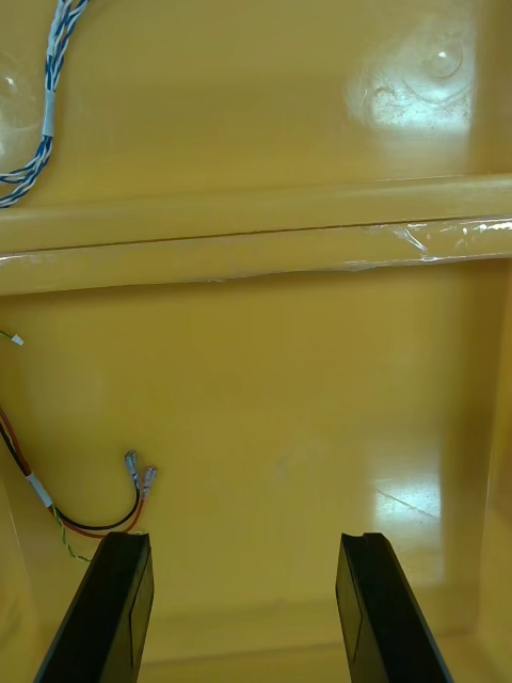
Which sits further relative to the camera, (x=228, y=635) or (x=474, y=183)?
(x=228, y=635)

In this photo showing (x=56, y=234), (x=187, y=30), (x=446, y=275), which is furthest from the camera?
(x=446, y=275)

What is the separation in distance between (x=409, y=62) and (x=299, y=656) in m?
0.367

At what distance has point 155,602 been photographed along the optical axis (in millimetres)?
277

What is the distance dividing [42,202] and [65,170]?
2.0cm

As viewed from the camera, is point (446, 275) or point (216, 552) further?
point (216, 552)

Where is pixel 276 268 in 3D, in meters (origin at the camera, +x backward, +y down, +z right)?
(-0.171, -0.030, 0.012)

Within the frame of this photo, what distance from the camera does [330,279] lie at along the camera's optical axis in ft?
0.747

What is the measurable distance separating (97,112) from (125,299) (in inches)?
3.58

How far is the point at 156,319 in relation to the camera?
0.750 ft

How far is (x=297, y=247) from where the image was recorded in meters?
0.167

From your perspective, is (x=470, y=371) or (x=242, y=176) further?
(x=470, y=371)

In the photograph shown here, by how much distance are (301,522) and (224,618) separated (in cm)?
9.0

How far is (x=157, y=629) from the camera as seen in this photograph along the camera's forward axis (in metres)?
0.283

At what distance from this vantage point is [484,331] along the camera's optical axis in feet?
0.788

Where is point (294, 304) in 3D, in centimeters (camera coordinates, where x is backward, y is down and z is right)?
(-23.0, -2.0, 2.6)

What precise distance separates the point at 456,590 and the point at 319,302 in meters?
0.228

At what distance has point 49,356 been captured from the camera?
231 mm

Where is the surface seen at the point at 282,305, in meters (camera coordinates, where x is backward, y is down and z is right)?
(-0.230, -0.019, 0.019)

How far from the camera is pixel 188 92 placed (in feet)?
0.656

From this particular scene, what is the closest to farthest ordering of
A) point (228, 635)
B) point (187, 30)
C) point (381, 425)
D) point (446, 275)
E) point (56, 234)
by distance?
point (56, 234)
point (187, 30)
point (446, 275)
point (381, 425)
point (228, 635)

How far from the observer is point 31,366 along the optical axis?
0.232 m

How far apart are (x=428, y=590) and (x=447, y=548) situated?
3.6cm
